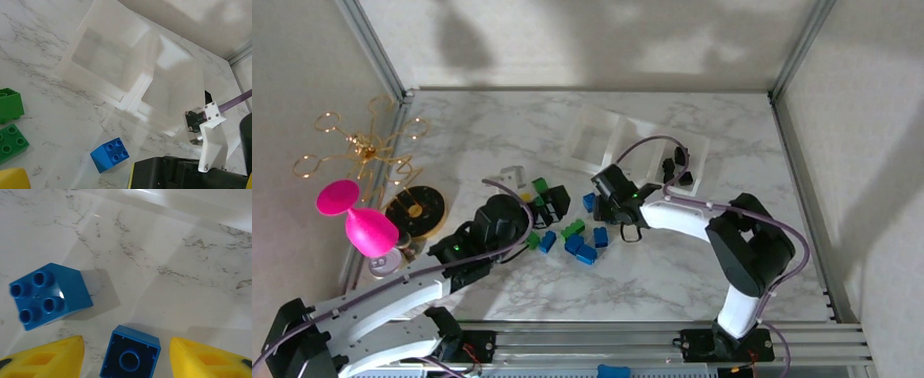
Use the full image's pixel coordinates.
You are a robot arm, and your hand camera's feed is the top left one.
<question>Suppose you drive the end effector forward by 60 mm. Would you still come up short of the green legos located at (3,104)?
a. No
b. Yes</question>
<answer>b</answer>
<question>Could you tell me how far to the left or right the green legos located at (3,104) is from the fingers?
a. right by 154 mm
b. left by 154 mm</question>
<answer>b</answer>
